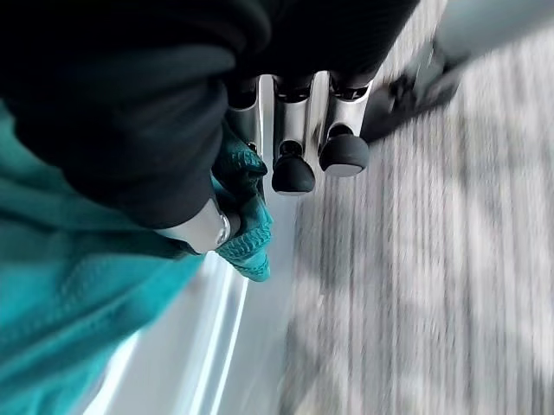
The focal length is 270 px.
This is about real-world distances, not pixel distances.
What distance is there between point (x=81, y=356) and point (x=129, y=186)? ~5.7 centimetres
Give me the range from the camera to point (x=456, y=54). ~24.8 centimetres
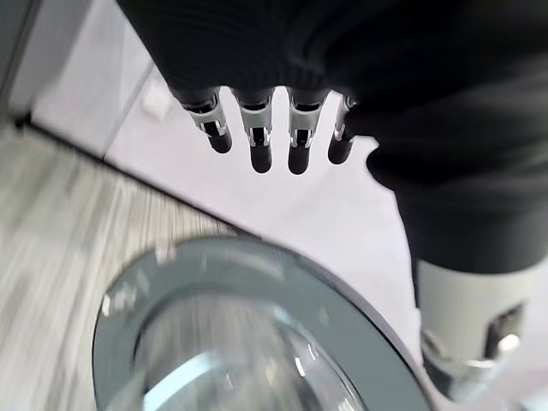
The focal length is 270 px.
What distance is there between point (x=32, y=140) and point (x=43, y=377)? ~67.0 centimetres
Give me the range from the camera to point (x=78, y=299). ~59.6 centimetres
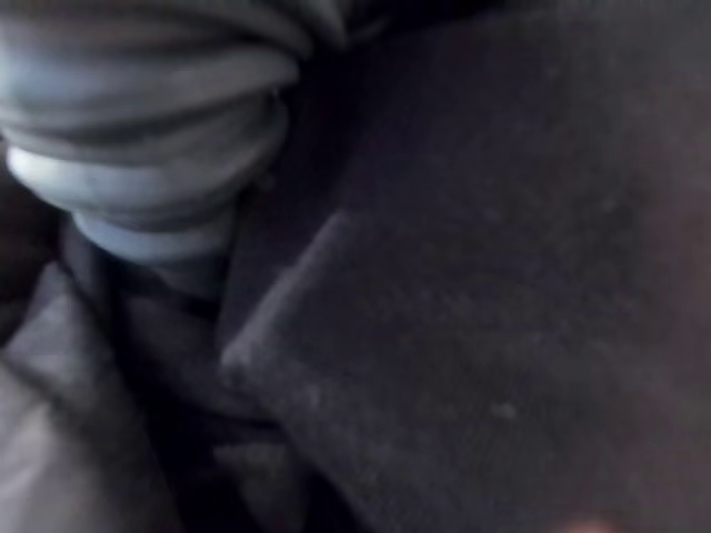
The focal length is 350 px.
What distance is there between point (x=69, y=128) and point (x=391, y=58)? ~6.1 centimetres
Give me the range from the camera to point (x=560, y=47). ~8.1 centimetres
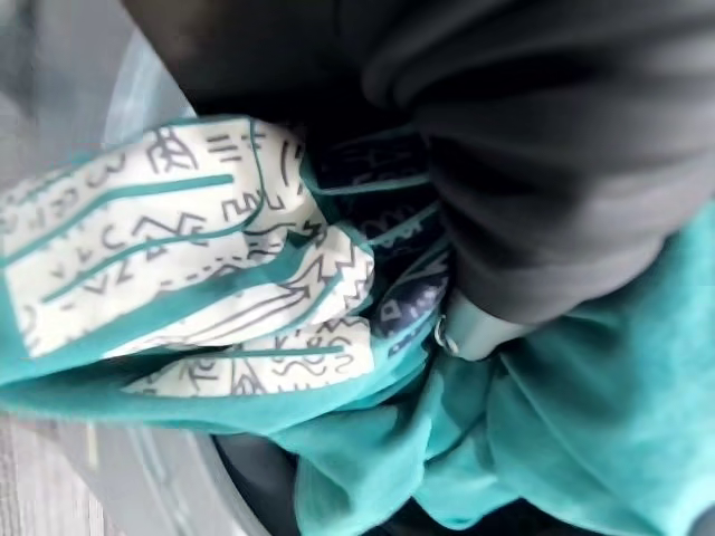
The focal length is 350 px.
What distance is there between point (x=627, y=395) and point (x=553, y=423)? ~1.8 centimetres
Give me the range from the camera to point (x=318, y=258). ~6.9 centimetres
